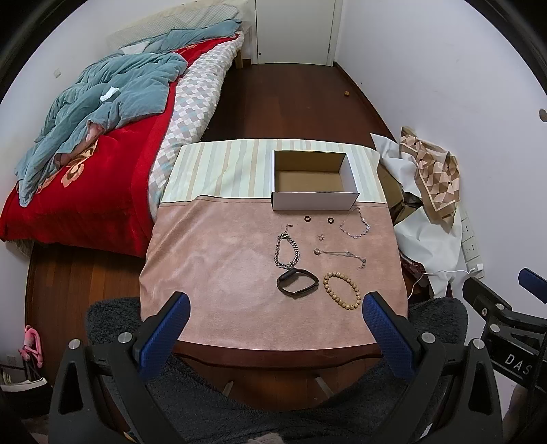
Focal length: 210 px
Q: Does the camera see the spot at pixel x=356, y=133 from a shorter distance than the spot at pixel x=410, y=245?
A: no
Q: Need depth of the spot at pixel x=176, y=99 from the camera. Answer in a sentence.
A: Its depth is about 24.8 in.
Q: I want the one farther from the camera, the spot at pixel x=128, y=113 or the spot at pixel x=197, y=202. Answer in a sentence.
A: The spot at pixel x=128, y=113, it's more distant.
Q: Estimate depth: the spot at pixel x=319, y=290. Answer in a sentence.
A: I'd say 15.4 in.
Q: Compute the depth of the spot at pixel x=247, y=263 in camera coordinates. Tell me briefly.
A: About 16.3 in from the camera.
